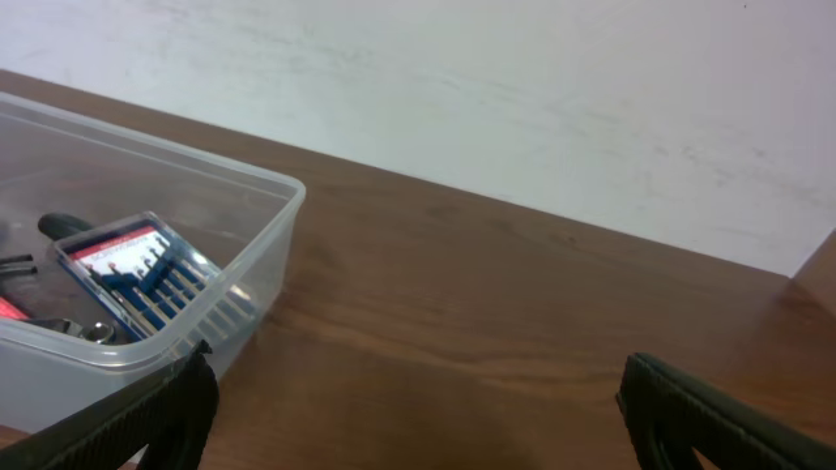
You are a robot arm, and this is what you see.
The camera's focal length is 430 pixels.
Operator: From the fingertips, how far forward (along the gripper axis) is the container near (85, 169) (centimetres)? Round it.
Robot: About 25 cm along the axis.
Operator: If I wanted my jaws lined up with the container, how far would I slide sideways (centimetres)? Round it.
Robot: 26 cm to the left or so.
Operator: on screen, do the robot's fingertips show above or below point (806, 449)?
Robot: The robot's fingertips appear above point (806, 449) in the photo.
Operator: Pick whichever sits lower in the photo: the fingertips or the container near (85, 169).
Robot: The fingertips are lower in the photo.
